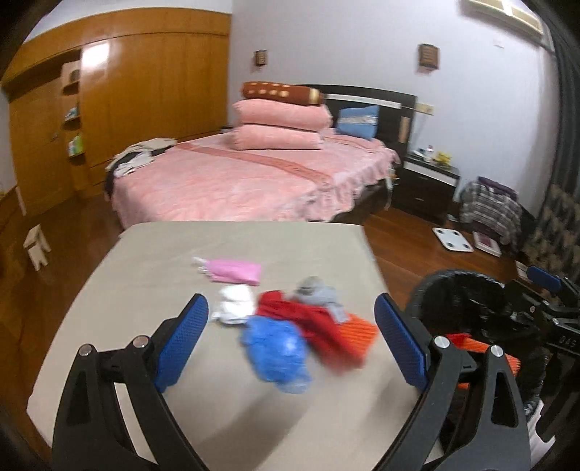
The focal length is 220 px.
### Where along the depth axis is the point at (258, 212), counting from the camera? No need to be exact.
about 71 cm

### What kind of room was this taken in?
It looks like a bedroom with a wooden floor.

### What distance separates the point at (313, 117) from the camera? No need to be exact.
about 128 cm

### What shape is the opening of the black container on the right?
Its opening is round.

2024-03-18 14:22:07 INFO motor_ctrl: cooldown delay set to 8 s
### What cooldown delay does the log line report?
8 s

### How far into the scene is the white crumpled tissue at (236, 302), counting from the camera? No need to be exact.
about 27 cm

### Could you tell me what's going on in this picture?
Two grippers with blue tips reach toward a pale table scattered with colourful crumpled items, with a black bin to the right and a bed behind.

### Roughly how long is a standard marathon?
About 42.2 kilometres

